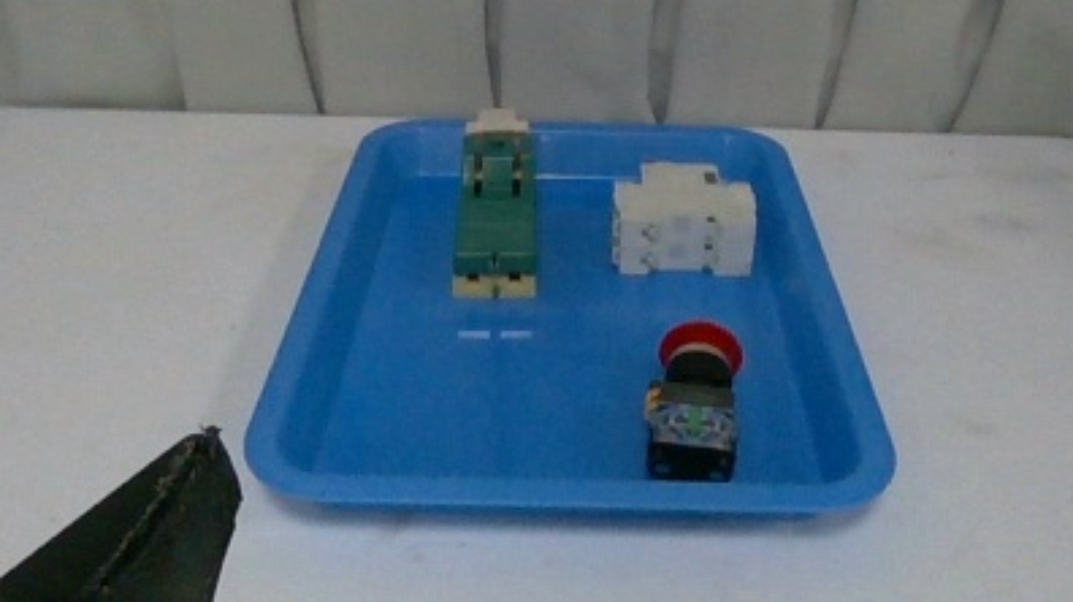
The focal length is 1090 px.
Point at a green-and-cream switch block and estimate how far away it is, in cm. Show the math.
Position in the image: (497, 212)
Opposite edges: (461, 204), (537, 204)
Apparent size = 537 - 461 = 76 px
Real size ≈ 4.2 cm
Depth = focal length * real size / apparent size = 1090 * 4.2 / 76 = 60.2 cm
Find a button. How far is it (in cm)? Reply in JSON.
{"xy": [692, 402], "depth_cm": 45.2}
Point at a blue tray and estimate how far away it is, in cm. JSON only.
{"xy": [396, 418], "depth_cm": 49.4}
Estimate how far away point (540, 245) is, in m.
0.621
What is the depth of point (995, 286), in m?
0.597
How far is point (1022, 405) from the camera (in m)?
0.512
